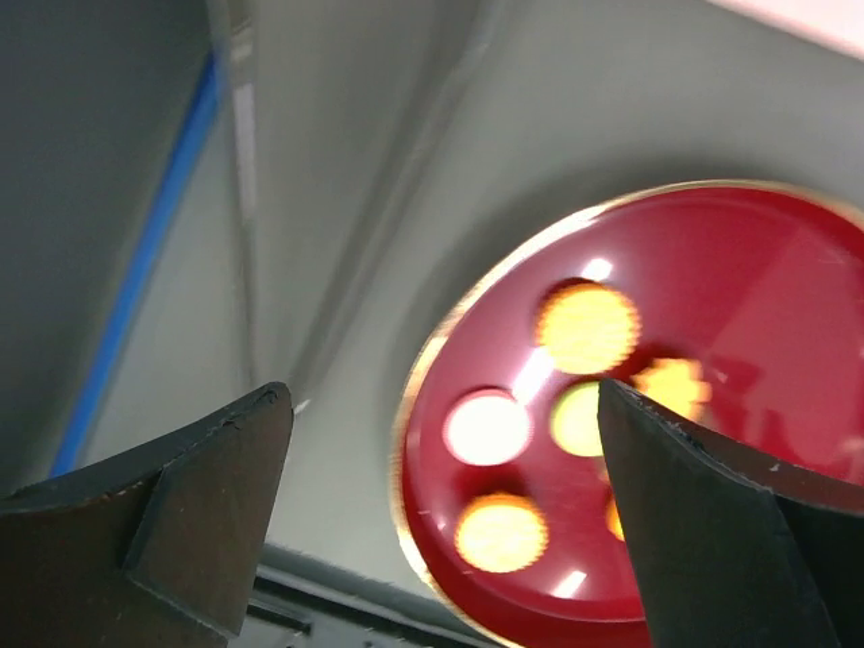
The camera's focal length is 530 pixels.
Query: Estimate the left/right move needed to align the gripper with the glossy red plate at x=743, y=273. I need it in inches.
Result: right by 6.1 in
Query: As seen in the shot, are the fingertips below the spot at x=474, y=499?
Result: no
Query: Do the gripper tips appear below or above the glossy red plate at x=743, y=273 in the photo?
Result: below
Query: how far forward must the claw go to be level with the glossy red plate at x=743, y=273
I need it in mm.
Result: about 114 mm
